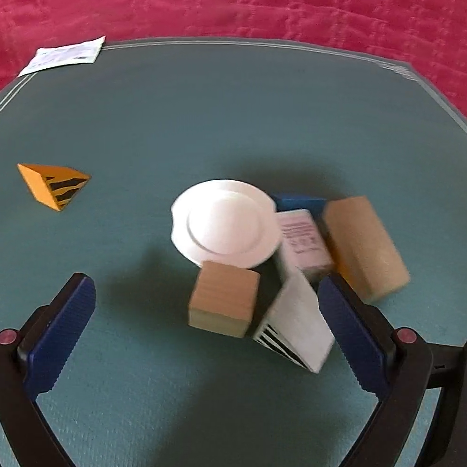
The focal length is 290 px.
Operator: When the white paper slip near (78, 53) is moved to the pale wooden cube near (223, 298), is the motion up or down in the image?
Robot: Down.
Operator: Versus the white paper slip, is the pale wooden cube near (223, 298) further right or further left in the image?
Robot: Right.
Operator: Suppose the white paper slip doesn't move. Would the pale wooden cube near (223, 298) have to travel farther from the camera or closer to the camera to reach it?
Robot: Farther.
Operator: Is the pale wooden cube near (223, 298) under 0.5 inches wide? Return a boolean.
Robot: False
